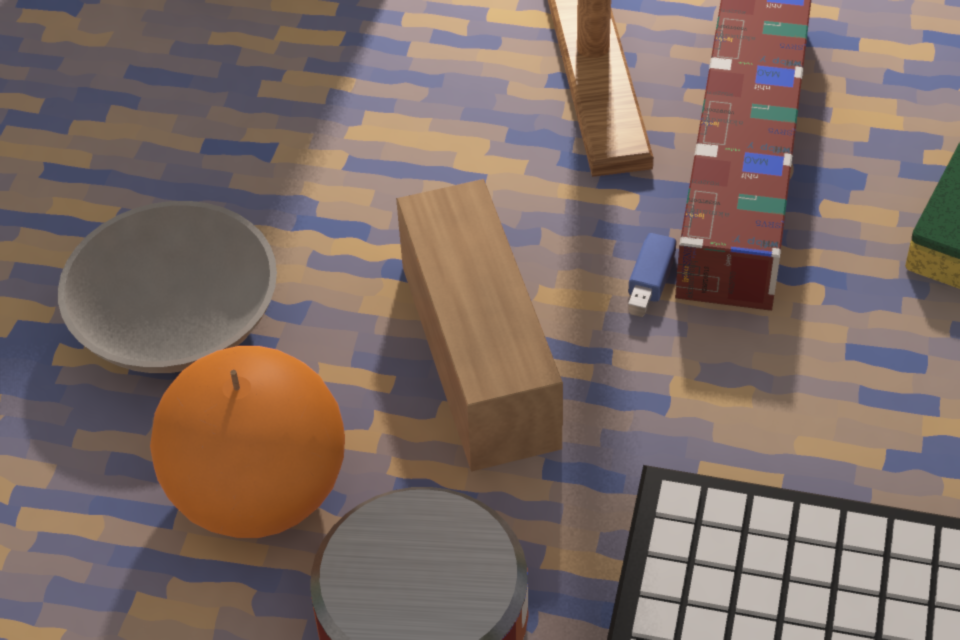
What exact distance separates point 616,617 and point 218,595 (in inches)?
6.42

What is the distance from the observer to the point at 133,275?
0.863 m

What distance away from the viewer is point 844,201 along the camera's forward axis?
889 millimetres

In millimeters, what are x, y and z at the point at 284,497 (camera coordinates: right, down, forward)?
(-77, 70, 736)

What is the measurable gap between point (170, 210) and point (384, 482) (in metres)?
0.172

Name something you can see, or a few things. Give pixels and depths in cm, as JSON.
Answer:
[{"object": "block", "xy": [480, 325], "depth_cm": 78.5}, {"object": "bowl", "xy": [167, 285], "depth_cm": 86.2}]

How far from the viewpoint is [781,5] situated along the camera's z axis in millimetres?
921

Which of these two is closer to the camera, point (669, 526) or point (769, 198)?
point (669, 526)

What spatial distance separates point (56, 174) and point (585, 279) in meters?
0.268

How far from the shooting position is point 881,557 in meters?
0.743

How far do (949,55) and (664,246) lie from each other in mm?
206

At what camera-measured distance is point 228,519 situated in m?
0.738

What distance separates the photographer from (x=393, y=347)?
33.09 inches

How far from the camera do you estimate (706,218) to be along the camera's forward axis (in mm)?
833

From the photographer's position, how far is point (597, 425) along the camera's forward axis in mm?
810

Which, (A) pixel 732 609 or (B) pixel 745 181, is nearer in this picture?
(A) pixel 732 609

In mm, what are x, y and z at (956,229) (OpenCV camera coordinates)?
(215, -41, 841)
